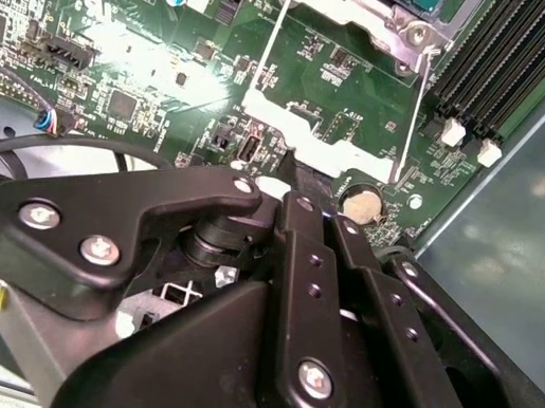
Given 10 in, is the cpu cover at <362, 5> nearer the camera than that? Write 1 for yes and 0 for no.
1
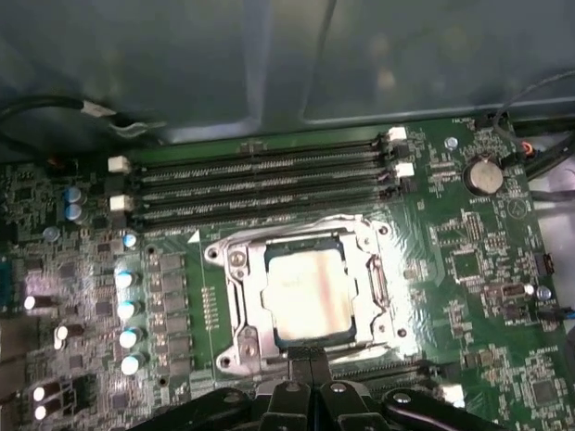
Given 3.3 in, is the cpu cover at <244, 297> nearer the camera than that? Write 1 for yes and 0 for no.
0
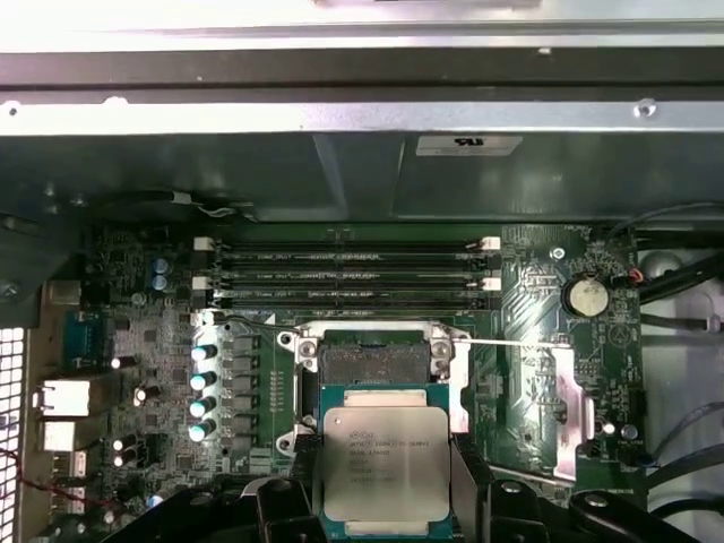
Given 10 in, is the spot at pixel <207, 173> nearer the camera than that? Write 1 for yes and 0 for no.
1
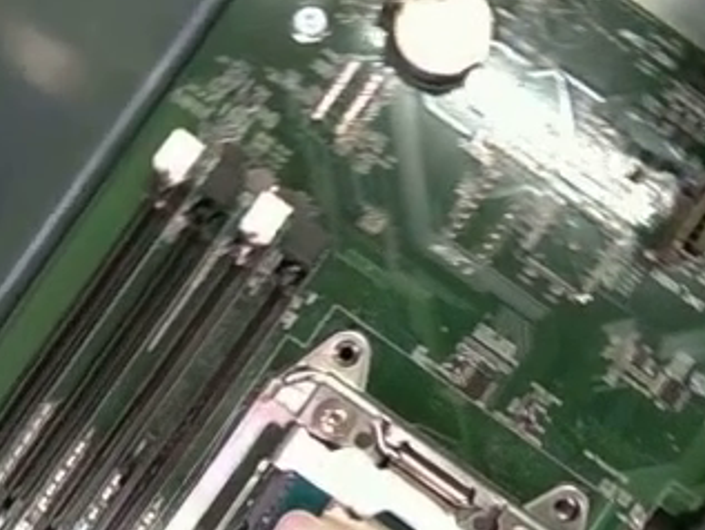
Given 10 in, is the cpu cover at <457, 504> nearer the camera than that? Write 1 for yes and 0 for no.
1
